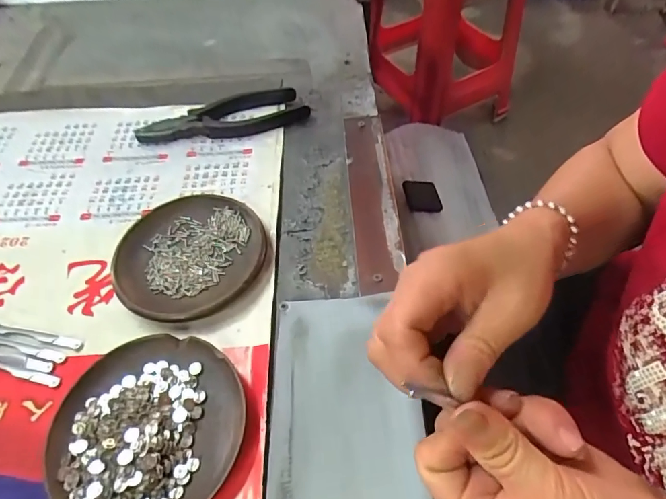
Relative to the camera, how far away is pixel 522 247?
23.6 cm

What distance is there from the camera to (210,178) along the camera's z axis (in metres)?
0.416

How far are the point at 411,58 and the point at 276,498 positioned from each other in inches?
63.85

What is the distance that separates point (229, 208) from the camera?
0.374 meters

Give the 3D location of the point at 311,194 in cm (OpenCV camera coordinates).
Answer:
(-1.9, -4.9, 39.7)

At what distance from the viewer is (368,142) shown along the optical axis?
1.399 ft

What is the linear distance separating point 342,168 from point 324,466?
25.3 centimetres

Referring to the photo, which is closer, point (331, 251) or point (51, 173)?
point (331, 251)

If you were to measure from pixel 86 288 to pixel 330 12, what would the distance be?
472 mm

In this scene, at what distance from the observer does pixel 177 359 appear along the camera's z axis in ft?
0.989

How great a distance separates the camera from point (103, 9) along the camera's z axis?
63.3cm

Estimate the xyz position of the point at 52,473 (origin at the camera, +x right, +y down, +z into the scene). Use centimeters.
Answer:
(-16.1, 12.8, 25.9)

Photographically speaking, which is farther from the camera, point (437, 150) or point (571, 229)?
point (437, 150)

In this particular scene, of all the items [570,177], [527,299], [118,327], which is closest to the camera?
[527,299]

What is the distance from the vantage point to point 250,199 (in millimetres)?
392

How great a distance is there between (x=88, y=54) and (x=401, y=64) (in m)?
1.262

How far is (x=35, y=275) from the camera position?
36.1cm

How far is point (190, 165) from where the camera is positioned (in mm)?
427

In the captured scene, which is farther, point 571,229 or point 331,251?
point 331,251

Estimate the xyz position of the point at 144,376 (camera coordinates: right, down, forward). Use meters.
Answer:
(-0.122, 0.083, 0.292)

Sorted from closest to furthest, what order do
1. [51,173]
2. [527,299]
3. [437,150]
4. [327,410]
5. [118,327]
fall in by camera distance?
[527,299]
[327,410]
[118,327]
[51,173]
[437,150]

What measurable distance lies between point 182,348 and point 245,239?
0.098 m

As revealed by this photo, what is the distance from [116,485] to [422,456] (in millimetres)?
171
